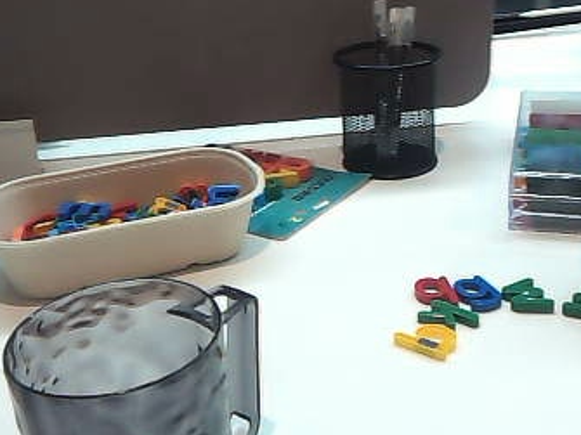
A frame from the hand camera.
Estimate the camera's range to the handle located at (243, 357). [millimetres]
approximately 340 mm
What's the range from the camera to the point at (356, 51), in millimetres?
approximately 675 mm
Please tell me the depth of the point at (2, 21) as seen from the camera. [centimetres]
approximately 67.5 cm
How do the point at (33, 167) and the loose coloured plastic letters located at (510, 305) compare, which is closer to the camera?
the loose coloured plastic letters located at (510, 305)
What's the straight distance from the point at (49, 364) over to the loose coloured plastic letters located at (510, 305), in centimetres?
approximately 26.4 cm
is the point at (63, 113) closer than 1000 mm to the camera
yes
